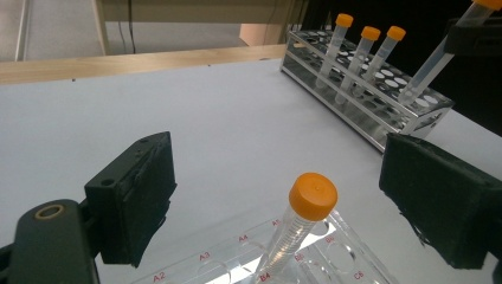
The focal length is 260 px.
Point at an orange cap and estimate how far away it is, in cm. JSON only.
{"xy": [313, 193], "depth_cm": 11.8}
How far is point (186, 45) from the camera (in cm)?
206.8
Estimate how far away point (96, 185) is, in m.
0.062
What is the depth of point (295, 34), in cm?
42.9
